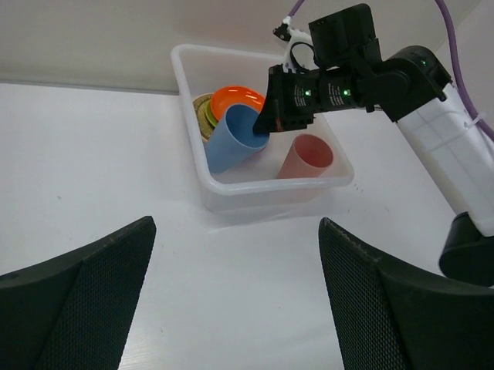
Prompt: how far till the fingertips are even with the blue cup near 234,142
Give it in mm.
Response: 294 mm.

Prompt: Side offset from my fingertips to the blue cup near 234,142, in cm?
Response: Left: 1.7 cm.

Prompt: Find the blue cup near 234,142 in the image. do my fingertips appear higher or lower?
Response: Lower.

